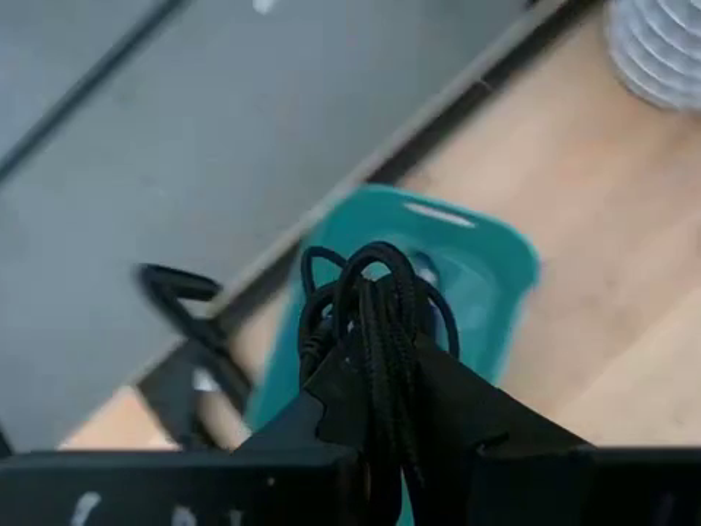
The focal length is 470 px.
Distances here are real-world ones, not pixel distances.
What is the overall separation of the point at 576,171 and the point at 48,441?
143.2cm

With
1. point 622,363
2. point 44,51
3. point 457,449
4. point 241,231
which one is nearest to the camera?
point 457,449

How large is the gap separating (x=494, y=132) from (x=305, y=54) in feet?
3.014

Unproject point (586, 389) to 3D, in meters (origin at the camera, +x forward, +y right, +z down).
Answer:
(0.342, 0.172, 0.092)

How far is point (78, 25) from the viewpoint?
140.6 cm

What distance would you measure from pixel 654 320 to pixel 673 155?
122 mm

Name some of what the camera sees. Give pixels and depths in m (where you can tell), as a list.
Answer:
- wooden worktop [669, 292]: 0.336 m
- teal bin [465, 292]: 0.369 m
- black USB-C cable [376, 316]

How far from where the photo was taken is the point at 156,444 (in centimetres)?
42.3

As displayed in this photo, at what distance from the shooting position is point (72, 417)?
124.5cm

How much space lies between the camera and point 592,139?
36.0cm

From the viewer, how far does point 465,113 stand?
38.4 cm

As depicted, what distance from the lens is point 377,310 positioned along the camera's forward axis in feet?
0.341

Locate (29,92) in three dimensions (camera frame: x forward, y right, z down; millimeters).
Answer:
(1422, -972, -516)

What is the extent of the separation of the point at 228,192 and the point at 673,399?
1.050 meters

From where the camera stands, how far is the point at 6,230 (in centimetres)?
137.6

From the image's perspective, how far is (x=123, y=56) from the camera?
1334mm

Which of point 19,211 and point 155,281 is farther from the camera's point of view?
point 19,211

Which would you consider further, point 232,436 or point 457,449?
point 232,436
